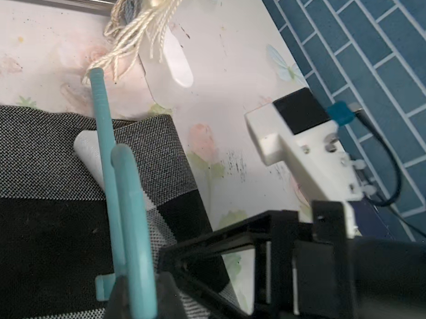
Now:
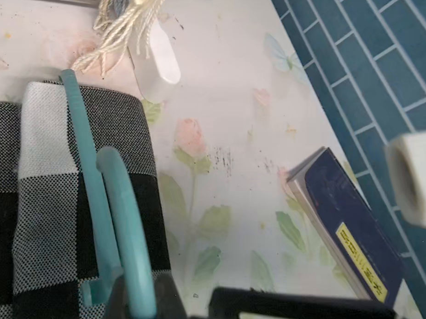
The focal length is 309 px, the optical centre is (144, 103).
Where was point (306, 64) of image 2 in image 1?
[307, 74]
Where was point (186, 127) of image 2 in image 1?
[198, 132]
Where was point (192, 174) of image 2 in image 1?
[207, 179]
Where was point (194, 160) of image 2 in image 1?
[208, 165]
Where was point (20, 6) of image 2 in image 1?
[33, 12]
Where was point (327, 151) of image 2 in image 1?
hidden
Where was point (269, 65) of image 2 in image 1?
[272, 74]
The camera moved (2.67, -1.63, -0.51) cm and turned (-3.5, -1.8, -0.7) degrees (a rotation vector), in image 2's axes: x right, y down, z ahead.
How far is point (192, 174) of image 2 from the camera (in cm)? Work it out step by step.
In image 1: (207, 179)
Lens distortion: small, but non-square pixels can throw off triangulation
Estimated depth ≈ 34.9 cm
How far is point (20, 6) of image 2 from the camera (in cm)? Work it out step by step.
In image 1: (33, 12)
Lens distortion: small, but non-square pixels can throw off triangulation
Estimated depth ≈ 34.7 cm
